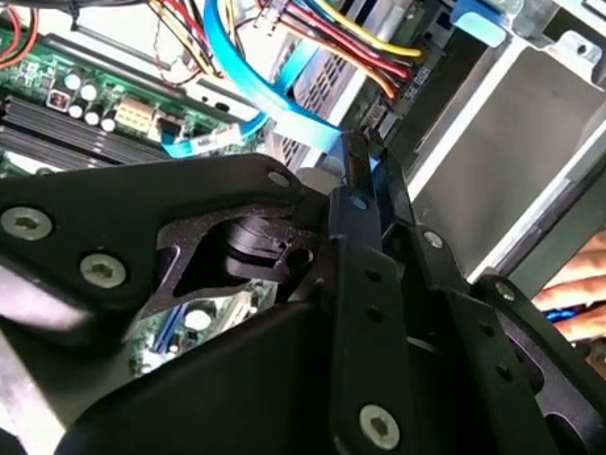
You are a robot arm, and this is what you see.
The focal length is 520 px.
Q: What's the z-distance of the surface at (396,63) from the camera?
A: 161 millimetres.
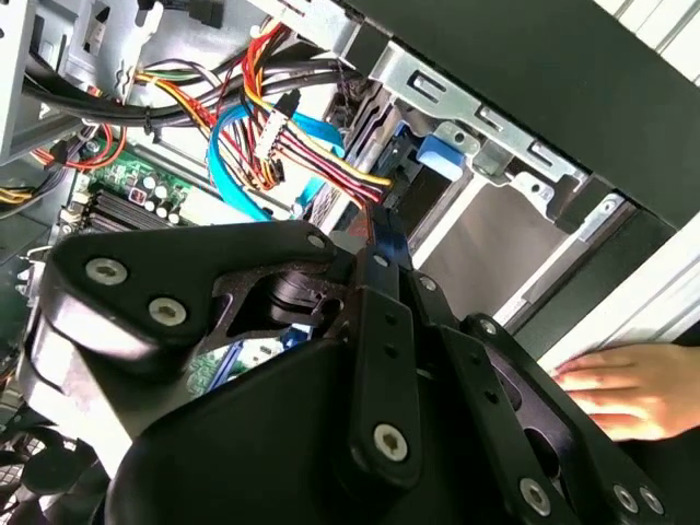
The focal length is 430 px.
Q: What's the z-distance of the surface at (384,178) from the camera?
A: 162 millimetres.
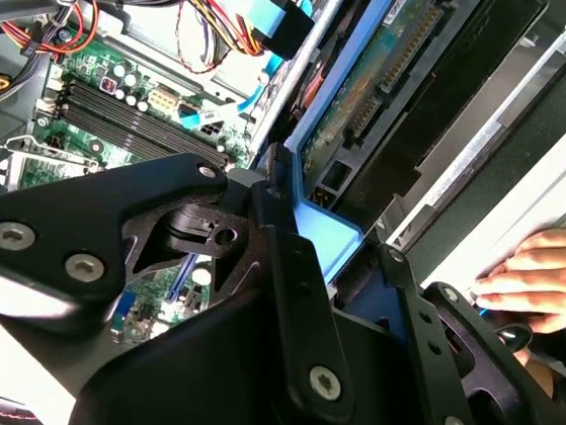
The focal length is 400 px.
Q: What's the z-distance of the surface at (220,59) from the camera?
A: 293 millimetres.
